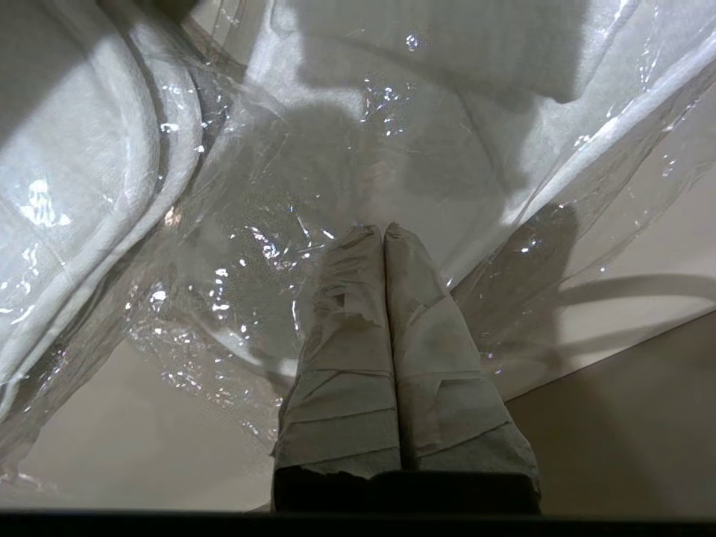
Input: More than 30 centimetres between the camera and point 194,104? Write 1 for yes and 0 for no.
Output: 0
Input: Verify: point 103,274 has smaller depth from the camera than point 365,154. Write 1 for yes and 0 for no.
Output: 0
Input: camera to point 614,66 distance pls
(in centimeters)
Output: 11.9 centimetres
